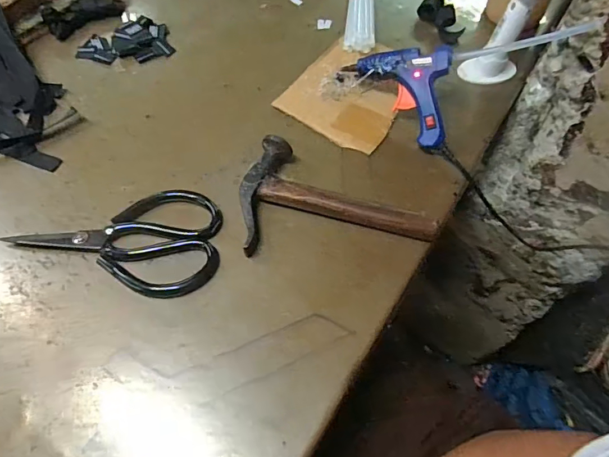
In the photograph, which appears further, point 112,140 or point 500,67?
point 500,67

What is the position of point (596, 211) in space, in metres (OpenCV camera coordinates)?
(0.333, -0.020, 0.496)

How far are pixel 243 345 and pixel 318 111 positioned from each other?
10.52 inches

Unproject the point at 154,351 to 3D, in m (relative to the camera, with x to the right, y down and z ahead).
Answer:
(-0.120, 0.097, 0.363)

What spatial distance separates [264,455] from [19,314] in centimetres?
23.0

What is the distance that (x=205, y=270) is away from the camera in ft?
1.290

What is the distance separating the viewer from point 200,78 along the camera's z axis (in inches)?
20.28

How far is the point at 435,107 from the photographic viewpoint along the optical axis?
0.447 metres

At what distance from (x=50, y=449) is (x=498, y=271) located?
62.0 cm

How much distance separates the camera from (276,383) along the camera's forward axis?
0.354 metres

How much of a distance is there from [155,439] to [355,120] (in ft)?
1.164

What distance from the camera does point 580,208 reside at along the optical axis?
0.509m

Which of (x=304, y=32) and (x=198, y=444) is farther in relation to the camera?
(x=304, y=32)

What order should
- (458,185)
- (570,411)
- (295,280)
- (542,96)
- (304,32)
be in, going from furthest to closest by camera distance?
1. (570,411)
2. (304,32)
3. (542,96)
4. (458,185)
5. (295,280)

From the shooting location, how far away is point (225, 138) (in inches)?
18.55

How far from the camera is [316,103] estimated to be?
495 mm

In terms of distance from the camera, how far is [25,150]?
0.452m

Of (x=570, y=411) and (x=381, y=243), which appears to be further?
(x=570, y=411)

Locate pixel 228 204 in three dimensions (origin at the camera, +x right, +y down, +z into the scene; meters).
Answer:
(-0.074, -0.025, 0.432)

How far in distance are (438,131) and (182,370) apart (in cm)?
32.9

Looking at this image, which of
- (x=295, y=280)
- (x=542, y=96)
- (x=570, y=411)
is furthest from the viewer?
(x=570, y=411)

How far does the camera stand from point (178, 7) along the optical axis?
0.574 m

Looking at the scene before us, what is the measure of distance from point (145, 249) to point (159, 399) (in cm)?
12.8
